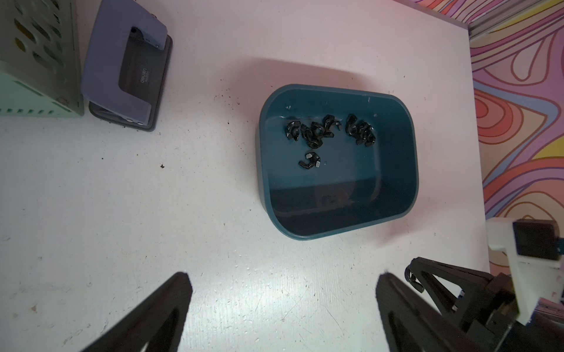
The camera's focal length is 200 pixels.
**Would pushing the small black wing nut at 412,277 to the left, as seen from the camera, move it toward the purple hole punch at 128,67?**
Yes

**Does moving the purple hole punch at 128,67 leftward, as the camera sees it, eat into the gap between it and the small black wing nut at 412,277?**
No

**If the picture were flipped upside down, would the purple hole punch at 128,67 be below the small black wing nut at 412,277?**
Yes

